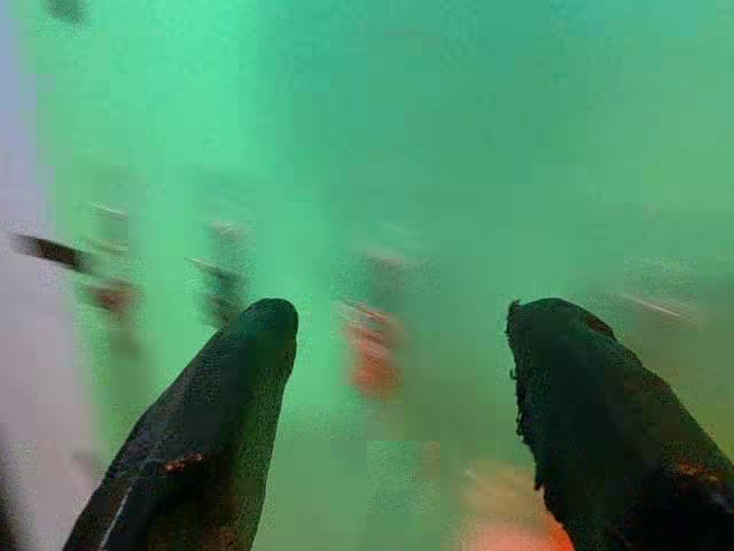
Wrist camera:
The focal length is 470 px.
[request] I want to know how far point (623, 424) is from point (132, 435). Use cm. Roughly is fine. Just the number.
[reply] 7
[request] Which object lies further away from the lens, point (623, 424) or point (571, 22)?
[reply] point (571, 22)
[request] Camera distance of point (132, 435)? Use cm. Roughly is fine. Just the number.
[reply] 6
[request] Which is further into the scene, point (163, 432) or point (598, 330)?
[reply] point (598, 330)
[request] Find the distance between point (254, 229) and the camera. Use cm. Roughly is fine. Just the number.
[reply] 21
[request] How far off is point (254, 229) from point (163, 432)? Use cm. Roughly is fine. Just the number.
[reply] 16
